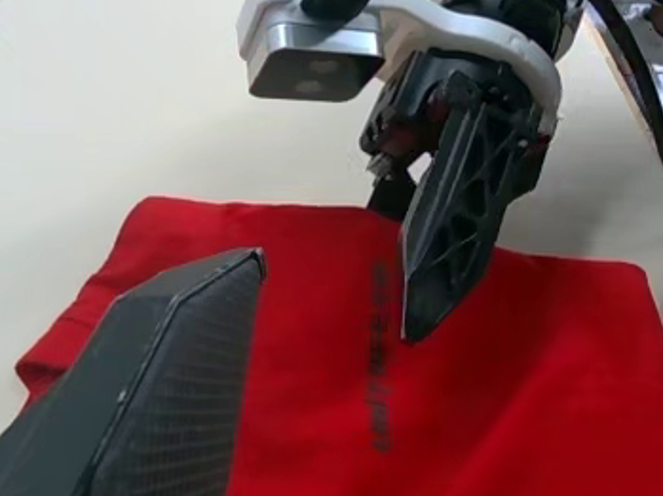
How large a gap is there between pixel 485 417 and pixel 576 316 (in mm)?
60

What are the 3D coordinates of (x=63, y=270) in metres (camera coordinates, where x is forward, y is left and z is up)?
(0.314, 0.105, -0.009)

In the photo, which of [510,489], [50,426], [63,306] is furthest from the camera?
[63,306]

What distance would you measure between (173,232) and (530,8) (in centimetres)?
17.1

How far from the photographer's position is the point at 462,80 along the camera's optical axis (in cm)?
23.7

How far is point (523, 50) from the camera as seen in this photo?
23.7 centimetres

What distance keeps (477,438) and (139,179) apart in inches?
7.94

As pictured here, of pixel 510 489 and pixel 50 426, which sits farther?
pixel 510 489

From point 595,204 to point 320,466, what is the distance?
0.177m

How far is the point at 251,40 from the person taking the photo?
241 mm

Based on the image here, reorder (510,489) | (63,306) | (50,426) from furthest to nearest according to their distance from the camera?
(63,306) → (510,489) → (50,426)

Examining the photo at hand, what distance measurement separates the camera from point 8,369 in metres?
0.278

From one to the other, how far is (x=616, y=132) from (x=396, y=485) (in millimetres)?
233

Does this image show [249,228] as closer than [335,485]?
No

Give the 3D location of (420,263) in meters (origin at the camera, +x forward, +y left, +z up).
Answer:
(0.225, -0.027, -0.005)

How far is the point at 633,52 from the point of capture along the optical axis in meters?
0.256

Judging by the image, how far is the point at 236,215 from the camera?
330 millimetres

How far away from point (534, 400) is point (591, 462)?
28 mm

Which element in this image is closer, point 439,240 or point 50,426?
point 50,426

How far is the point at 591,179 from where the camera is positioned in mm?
342

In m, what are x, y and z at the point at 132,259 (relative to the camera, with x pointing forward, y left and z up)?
(0.313, 0.079, -0.004)

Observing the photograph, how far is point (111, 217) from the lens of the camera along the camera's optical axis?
0.338 meters

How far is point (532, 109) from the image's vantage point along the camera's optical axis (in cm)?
24.7
